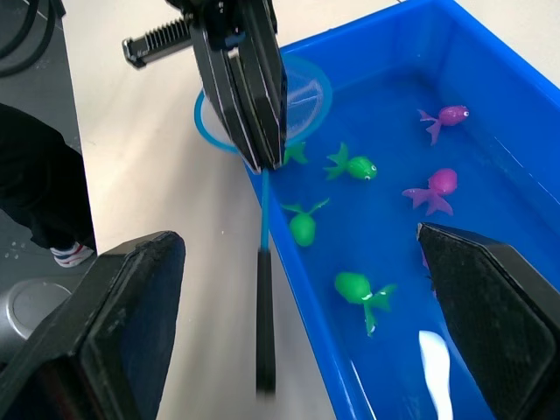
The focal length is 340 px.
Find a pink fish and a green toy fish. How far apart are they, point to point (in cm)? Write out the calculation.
Pink fish: at (442, 183), depth ≈ 23.0 cm
Green toy fish: at (302, 225), depth ≈ 23.0 cm
Gap in the image plane ≈ 9.9 cm
Depth gap = 23.0 − 23.0 = 0.0 cm
Total distance = √(gap in the image plane² + depth gap²) = √(9.9² + 0.0²) = 9.9 cm
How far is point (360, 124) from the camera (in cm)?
27.3
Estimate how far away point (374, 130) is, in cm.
26.9
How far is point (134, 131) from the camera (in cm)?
33.4
